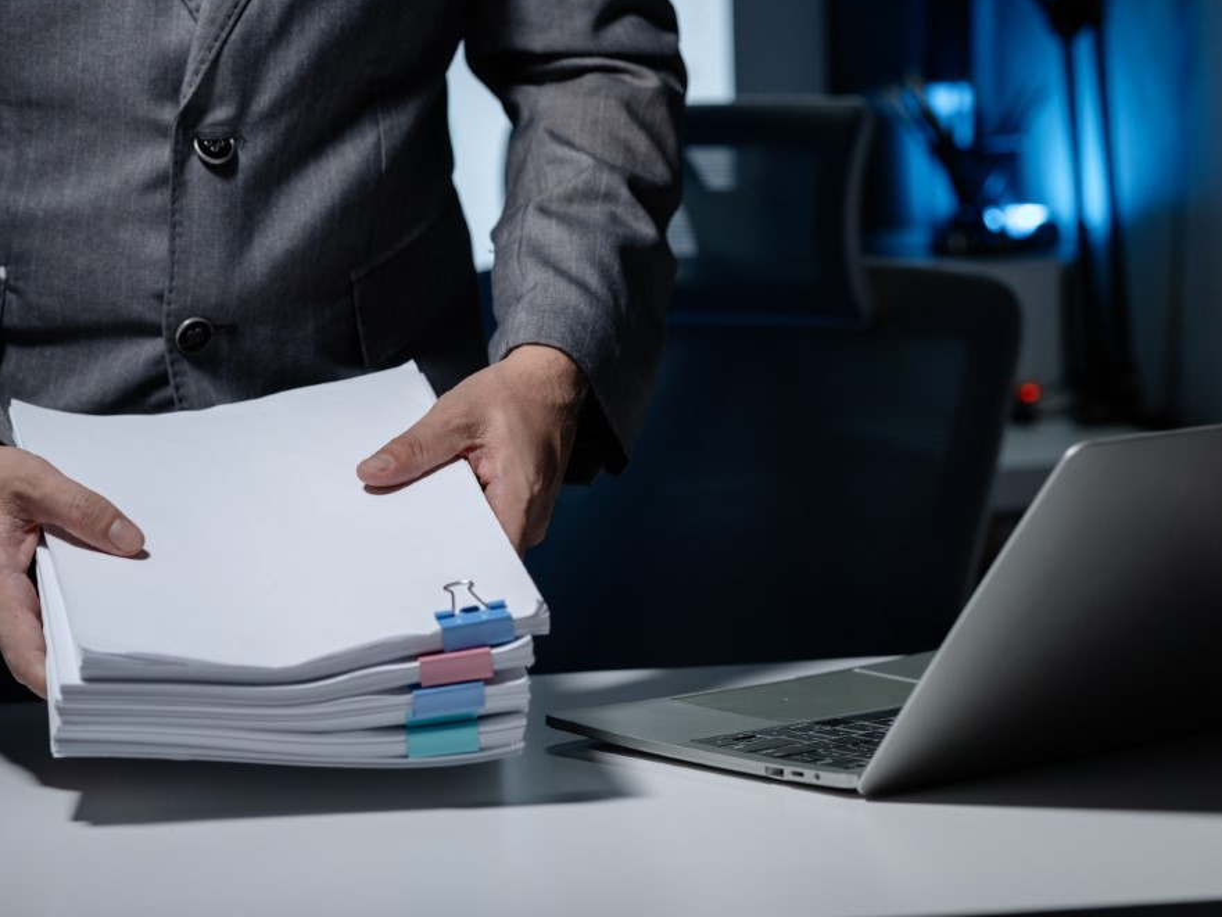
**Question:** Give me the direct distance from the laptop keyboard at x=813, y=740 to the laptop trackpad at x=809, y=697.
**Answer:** 86 mm

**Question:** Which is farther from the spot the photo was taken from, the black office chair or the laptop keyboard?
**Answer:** The black office chair

